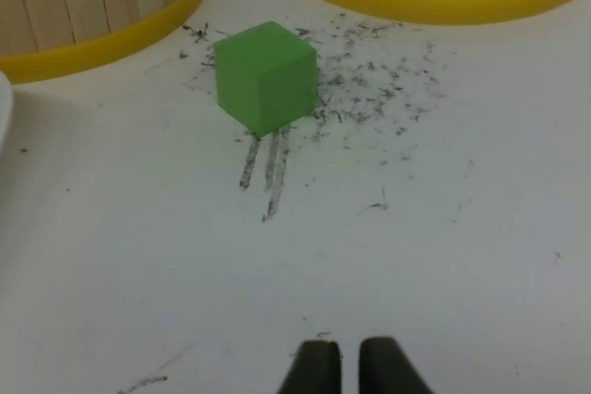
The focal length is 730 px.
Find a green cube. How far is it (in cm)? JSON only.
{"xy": [264, 59], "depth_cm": 32.0}
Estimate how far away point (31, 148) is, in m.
0.324
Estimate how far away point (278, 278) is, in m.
0.273
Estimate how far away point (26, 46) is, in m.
0.349
